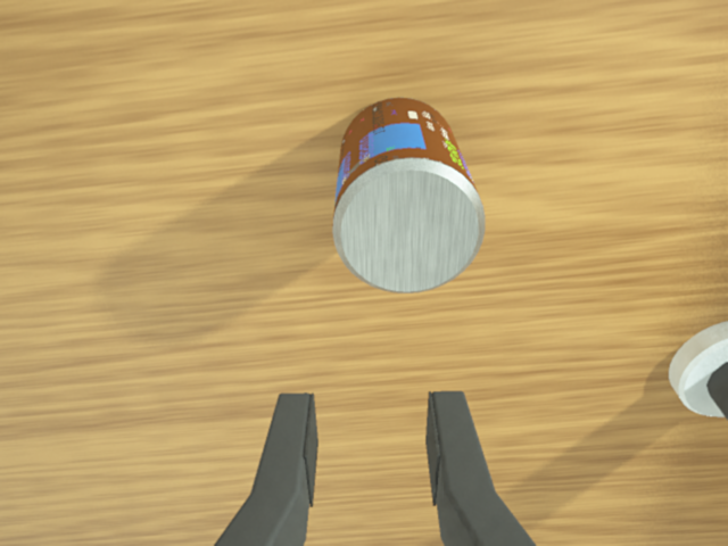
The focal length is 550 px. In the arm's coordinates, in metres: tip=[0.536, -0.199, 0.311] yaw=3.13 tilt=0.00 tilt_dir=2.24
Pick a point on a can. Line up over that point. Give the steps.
Can: at (405, 199)
Spot straight below the gripper: (366, 104)
Gap right in the picture ≈ 0.017 m
Gap up in the picture ≈ -0.014 m
Picture right, in the arm's axes = (cos(yaw), sin(yaw)) = (cos(3.13), sin(3.13)) = (-1.000, 0.012)
Picture up, in the arm's axes = (-sin(yaw), cos(yaw)) = (-0.012, -1.000)
Move = gap right · picture right + gap up · picture up = 0.017 · (-1.000, 0.012) + (-0.014) · (-0.012, -1.000) = (-0.017, 0.014) m
Goal = tip + move = (0.536, -0.199) + (-0.017, 0.014) = (0.519, -0.185) m
Length of the move = √((-0.017)² + 0.014²) = 0.022 m
Already lined up (within 0.02 m)? 0.022 ≥ 0.02, so no
